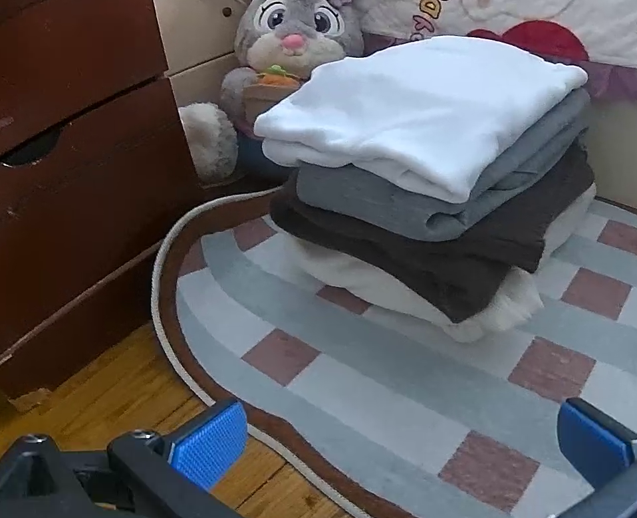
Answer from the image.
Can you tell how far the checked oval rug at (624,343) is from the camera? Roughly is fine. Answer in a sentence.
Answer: Its depth is about 45 cm.
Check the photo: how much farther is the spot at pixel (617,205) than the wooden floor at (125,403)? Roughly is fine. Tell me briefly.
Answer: by 13 cm
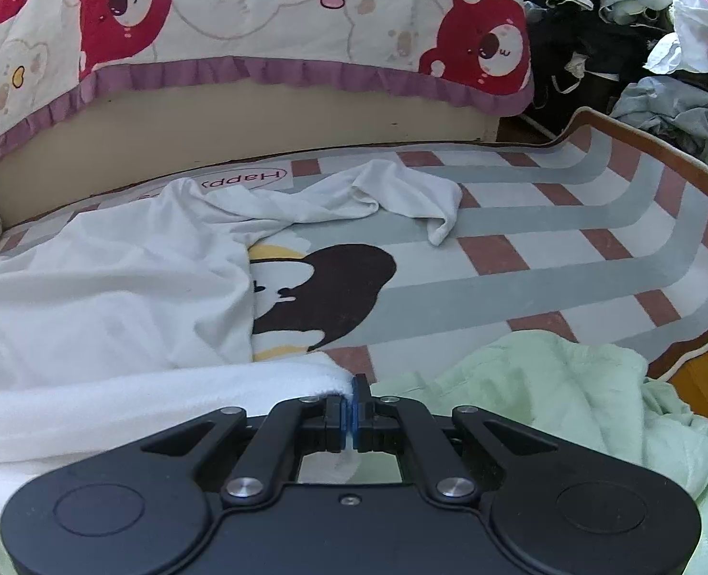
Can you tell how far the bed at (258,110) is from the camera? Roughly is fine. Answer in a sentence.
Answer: Its depth is about 53 cm.
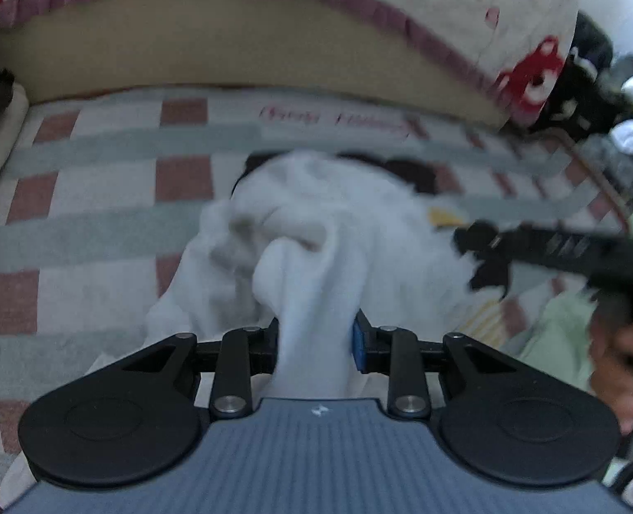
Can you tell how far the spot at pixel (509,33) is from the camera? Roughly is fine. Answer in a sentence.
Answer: Its depth is about 39 cm.
